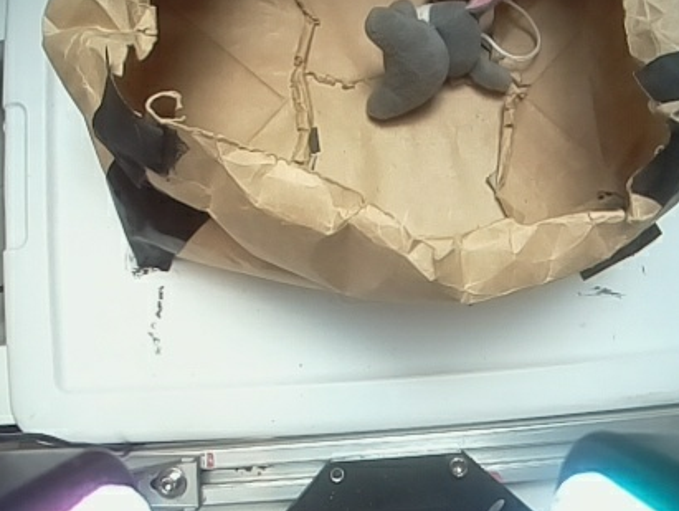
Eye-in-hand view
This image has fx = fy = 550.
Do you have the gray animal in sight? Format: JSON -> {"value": true}
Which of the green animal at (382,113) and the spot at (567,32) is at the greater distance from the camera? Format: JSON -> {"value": null}
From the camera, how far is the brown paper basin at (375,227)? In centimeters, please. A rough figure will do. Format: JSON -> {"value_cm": 18}
